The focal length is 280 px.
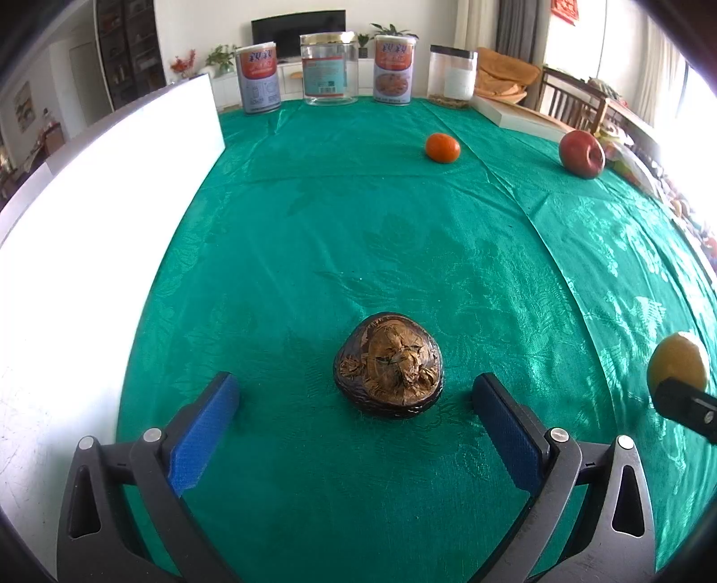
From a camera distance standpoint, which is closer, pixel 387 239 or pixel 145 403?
pixel 145 403

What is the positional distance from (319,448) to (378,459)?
2.4 centimetres

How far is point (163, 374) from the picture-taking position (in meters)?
0.112

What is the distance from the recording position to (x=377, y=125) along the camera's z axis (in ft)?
0.959

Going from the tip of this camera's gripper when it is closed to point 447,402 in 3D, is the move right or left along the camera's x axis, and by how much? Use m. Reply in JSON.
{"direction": "right", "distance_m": 0.040}

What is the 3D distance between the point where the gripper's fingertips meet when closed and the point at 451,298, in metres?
0.062

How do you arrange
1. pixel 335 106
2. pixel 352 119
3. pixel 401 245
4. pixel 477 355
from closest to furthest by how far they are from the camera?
1. pixel 477 355
2. pixel 401 245
3. pixel 352 119
4. pixel 335 106

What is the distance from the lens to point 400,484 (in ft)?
0.291

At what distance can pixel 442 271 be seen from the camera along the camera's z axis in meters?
0.151

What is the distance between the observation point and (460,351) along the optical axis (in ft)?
0.401

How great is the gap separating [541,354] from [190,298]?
19.5cm

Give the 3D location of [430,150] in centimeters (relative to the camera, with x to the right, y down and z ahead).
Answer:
(7.0, -13.7, 22.5)

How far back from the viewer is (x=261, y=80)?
30.2cm

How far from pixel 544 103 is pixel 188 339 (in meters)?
2.637

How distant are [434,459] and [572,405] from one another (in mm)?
79

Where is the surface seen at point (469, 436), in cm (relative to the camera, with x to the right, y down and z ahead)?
(4.8, 5.8, 9.8)

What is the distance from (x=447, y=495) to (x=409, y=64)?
1.593 feet

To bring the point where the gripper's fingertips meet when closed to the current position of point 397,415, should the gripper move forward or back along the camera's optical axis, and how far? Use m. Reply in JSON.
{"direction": "back", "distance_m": 0.039}

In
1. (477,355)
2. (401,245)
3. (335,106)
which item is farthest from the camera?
(335,106)

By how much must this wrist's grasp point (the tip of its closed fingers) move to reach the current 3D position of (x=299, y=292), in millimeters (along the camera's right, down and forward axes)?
(-29, -37, 12)

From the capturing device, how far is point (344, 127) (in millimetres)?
287

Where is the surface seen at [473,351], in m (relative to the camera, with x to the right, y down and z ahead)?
(0.056, 0.026, 0.122)

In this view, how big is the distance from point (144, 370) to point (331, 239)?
0.439ft

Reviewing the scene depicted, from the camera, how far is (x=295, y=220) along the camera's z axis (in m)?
0.177

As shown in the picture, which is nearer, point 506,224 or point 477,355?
point 477,355

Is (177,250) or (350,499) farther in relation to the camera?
(177,250)

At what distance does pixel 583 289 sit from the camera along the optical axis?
0.143 metres
